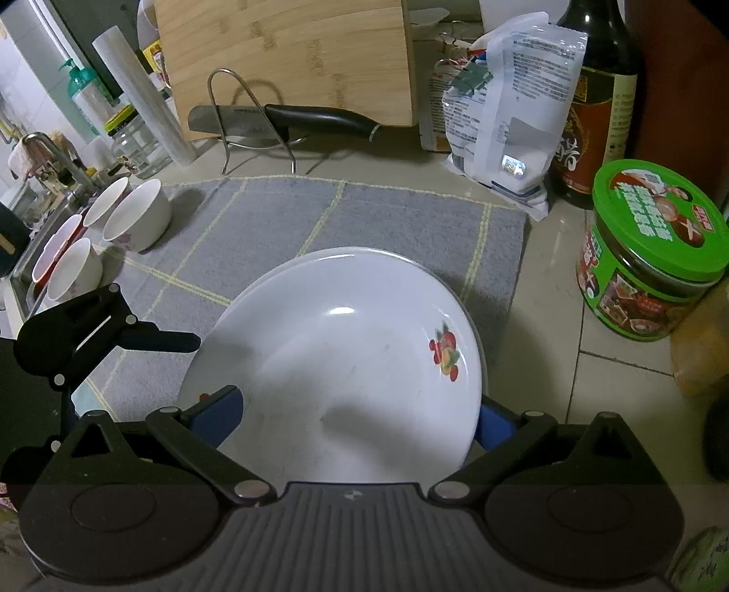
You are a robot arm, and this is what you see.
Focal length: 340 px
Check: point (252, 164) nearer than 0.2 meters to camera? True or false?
false
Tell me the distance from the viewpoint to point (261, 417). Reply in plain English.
Somewhere near 0.175 meters.
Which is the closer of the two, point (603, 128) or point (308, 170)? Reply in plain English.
Pretty sure it's point (603, 128).
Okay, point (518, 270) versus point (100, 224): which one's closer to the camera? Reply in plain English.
Point (518, 270) is nearer.
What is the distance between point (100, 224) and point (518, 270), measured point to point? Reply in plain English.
Somewhere around 0.564 meters.
